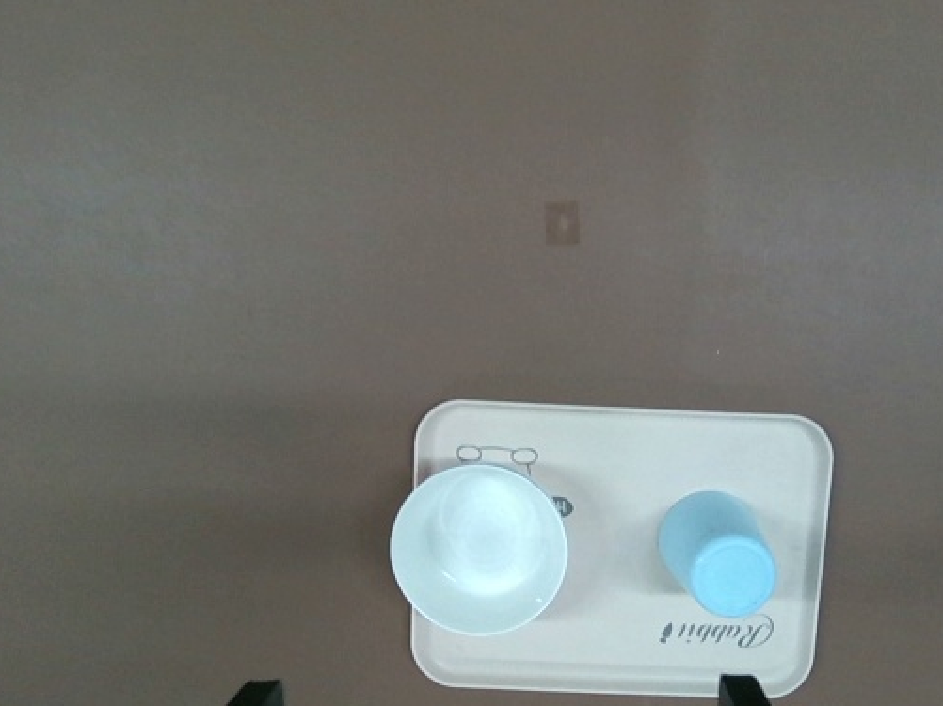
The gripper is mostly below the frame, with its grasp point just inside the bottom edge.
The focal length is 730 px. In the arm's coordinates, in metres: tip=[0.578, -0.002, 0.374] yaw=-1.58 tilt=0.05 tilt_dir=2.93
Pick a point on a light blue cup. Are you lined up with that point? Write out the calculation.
Light blue cup: pixel (716, 548)
Going straight down, the gripper lands at: (543, 427)
Offset right in the image: about 0.111 m
Offset up in the image: about -0.068 m
Image right, in the arm's axes = (cos(yaw), sin(yaw)) = (cos(-1.58), sin(-1.58)) = (-0.009, -1.000)
Image up, in the arm's axes = (-sin(yaw), cos(yaw)) = (1.000, -0.009)
Move = offset right * image right + offset up * image up = 0.111 * (-0.009, -1.000) + (-0.068) * (1.000, -0.009) = (-0.069, -0.110) m
New position = tip + move = (0.578, -0.002) + (-0.069, -0.110) = (0.509, -0.112) m
Distance to move = sqrt((-0.069)^2 + (-0.110)^2) = 0.130 m
Lined up (within 0.02 m)? 0.130 >= 0.02, so no
